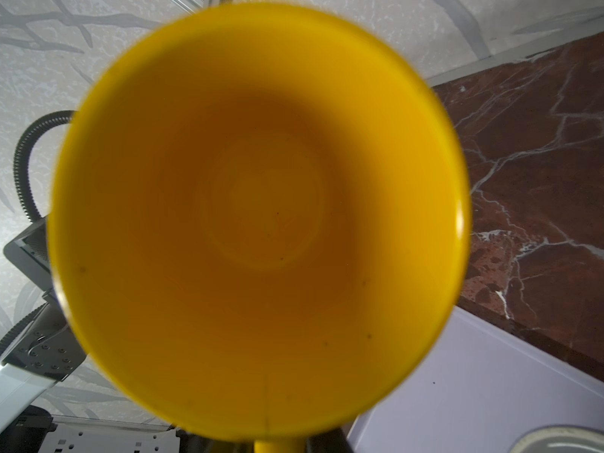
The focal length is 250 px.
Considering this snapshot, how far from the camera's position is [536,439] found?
225 millimetres

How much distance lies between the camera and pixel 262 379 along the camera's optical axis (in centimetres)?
6.6

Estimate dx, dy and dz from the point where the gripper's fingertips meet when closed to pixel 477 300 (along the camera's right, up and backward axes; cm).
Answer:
(19.8, -2.4, -20.3)

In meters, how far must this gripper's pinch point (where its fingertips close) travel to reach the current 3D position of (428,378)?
0.279

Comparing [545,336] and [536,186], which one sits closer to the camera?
[545,336]

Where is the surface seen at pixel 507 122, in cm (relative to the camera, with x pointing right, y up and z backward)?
(25.1, 12.1, -34.5)

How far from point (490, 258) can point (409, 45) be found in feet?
1.203

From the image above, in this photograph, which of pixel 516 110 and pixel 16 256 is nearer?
pixel 16 256

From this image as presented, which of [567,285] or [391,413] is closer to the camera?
[567,285]

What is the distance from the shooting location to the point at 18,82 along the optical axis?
461 millimetres

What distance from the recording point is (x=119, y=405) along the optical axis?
66.3cm

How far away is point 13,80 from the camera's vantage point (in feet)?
1.498

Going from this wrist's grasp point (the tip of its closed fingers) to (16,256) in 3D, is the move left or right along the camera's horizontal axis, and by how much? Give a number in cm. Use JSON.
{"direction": "left", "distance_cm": 23.0}

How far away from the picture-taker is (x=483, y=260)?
0.306m

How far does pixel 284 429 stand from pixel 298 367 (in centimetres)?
1.4

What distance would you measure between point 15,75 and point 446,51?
81.4cm

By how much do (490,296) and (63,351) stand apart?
43.2cm

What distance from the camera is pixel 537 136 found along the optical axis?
31.2 cm

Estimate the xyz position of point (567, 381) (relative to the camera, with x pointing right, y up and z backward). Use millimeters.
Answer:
(208, -115, -224)

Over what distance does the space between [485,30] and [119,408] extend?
110.8 cm

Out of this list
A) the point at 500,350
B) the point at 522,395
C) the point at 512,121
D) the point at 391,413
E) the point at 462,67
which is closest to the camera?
the point at 522,395

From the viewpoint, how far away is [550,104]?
1.032ft

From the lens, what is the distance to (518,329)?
0.261m

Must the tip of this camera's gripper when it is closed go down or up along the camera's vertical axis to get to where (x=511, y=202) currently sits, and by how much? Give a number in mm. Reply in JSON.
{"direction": "up", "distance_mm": 76}

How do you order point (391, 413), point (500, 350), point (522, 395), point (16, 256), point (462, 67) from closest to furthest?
1. point (16, 256)
2. point (522, 395)
3. point (500, 350)
4. point (391, 413)
5. point (462, 67)

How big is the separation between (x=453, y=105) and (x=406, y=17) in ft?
0.491

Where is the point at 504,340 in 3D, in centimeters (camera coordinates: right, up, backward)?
(18.9, -10.1, -26.2)
